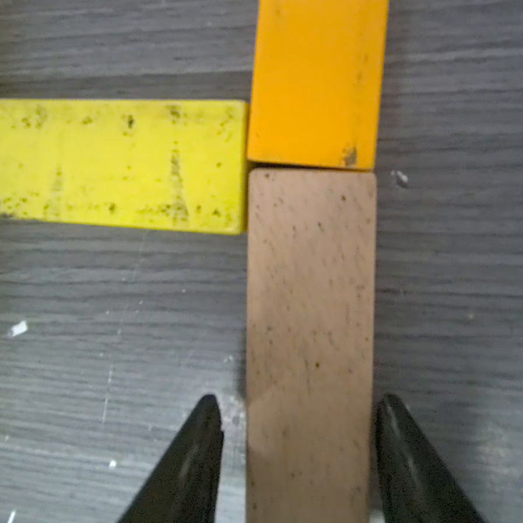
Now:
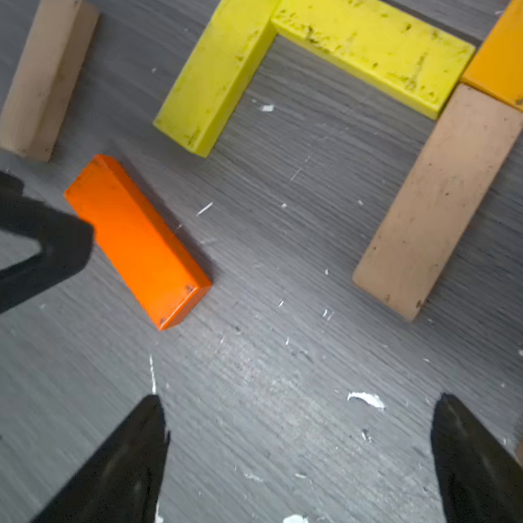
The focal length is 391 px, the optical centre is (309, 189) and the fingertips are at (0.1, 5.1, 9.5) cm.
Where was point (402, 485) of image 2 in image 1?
out of view
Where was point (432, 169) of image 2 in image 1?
[277, 336]
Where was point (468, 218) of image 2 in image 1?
[368, 385]
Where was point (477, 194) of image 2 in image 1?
[361, 341]
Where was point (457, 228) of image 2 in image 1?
[358, 411]
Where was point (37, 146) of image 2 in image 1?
out of view
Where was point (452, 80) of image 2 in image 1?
[236, 172]
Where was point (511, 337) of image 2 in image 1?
[520, 502]
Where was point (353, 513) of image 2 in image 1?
out of view
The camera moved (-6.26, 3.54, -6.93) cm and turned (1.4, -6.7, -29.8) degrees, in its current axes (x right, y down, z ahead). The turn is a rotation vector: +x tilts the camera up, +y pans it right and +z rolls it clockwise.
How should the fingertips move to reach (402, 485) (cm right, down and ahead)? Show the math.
Match in image 1: out of view, so can't triangulate
Depth by eye ≈ 16.1 cm
Right of the camera ≈ 3.8 cm
Down from the camera ≈ 11.4 cm
Offset = (right, down, depth) - fingertips = (3.8, 11.4, 16.1) - (0.1, 5.1, 9.5) = (3.7, 6.3, 6.6) cm
Between the fingers? no
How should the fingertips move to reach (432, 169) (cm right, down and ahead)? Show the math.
Match in image 1: (277, 336)
Lens distortion: small
With the camera's turn undone = (277, 336) rotated by (-1.4, 6.7, 29.8) degrees = (250, 321)
Parallax in x = 250 - 432 = -182 px
Pixels from centre = 250 - 309 = -59 px
Depth = (focal length * move right - pixels from centre * move ahead) / parallax = (391 * (-6.26) - (-59) * (-6.93)) / (-182) = (-2447.66 - 408.87) / (-182) = -2856.53 / (-182) = 15.7 cm
Right of the camera = (x - centre x) * depth / focal length = (432 - 309) * 15.7 / 391 = 4.9 cm
Down from the camera = (y - centre y) * depth / focal length = (169 - 189) * 15.7 / 391 = -0.8 cm
Offset = (right, down, depth) - fingertips = (4.9, -0.8, 15.7) - (0.1, 5.1, 9.5) = (4.8, -5.9, 6.2) cm
Between the fingers? no
